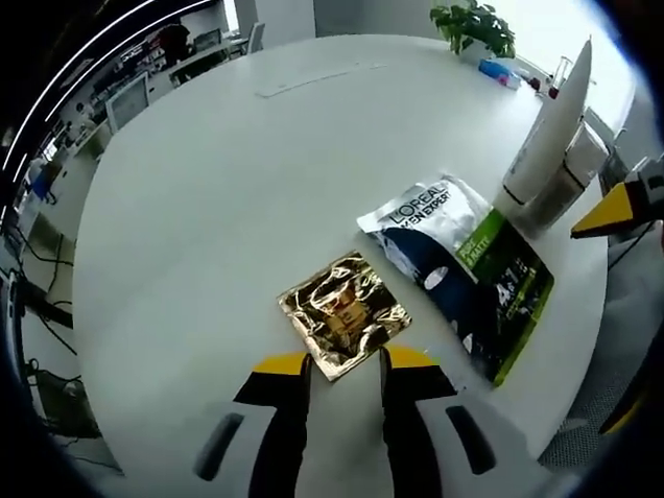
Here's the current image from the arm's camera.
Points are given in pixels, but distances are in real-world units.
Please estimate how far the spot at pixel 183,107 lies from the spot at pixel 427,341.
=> 60.3cm
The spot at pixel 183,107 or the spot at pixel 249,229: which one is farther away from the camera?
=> The spot at pixel 183,107
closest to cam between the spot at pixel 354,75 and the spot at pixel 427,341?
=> The spot at pixel 427,341
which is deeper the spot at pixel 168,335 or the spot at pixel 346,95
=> The spot at pixel 346,95
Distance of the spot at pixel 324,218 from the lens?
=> 16.9cm
